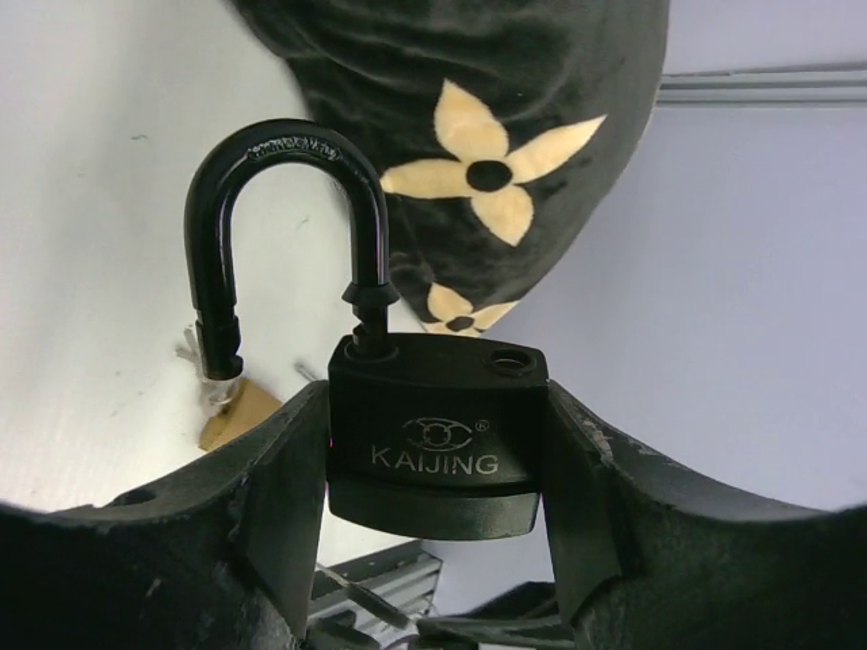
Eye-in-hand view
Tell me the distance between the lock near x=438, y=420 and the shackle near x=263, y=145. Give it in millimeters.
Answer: 69 mm
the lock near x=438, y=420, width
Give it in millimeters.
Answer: 52 mm
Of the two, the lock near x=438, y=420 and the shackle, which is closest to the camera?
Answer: the shackle
